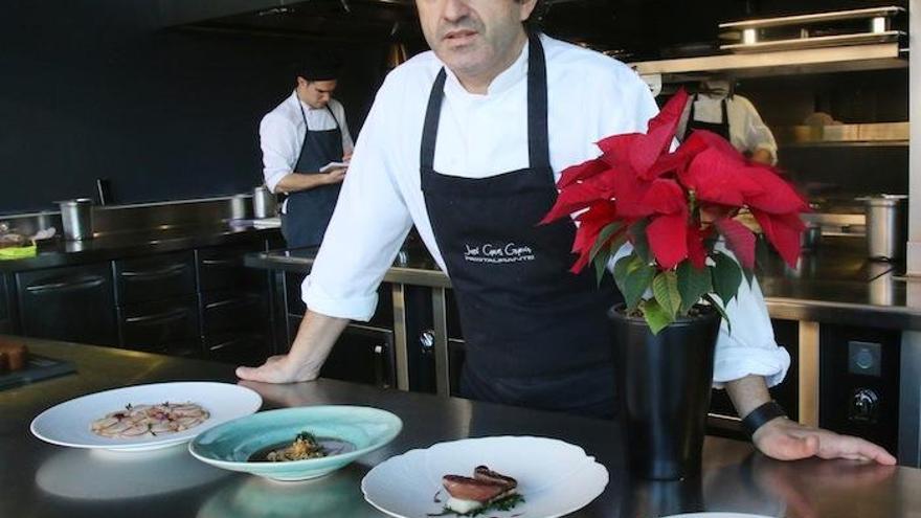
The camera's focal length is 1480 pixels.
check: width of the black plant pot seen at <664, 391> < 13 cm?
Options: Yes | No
Yes
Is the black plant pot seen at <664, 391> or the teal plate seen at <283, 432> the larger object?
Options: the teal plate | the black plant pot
the teal plate
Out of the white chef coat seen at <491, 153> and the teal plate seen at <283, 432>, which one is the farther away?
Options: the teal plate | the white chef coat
the white chef coat
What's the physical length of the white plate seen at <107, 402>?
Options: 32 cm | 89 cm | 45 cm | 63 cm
32 cm
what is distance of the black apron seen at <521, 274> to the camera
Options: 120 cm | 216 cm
216 cm
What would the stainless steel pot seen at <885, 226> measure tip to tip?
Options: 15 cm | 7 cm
15 cm
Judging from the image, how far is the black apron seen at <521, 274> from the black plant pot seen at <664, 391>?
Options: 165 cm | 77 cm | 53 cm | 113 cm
53 cm
